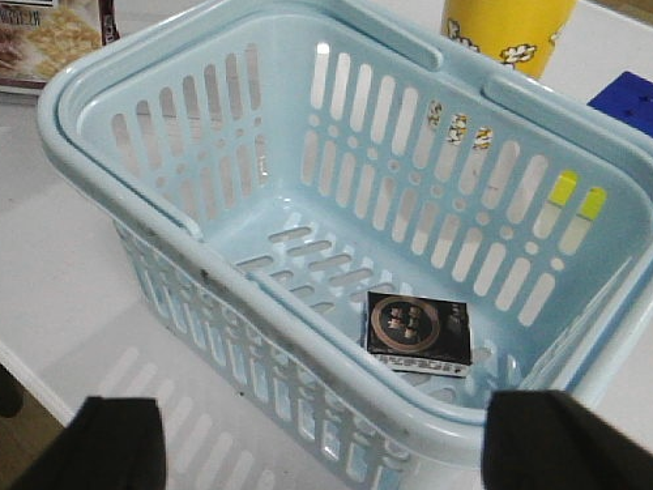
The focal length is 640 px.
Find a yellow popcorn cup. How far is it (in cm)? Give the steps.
Pixel: (504, 13)
Edge pixels: (443, 22), (564, 22)
Apparent span = 564 − 443 = 121 px
Actual span ≈ 9.7 cm
Depth = focal length × actual span ÷ apparent span = 640 × 9.7 ÷ 121 = 51.3 cm
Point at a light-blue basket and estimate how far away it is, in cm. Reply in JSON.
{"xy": [290, 150], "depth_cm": 52.3}
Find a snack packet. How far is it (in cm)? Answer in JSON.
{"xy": [34, 20], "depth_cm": 57.9}
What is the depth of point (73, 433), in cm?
9.7
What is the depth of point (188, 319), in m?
0.412
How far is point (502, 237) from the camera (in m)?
0.434
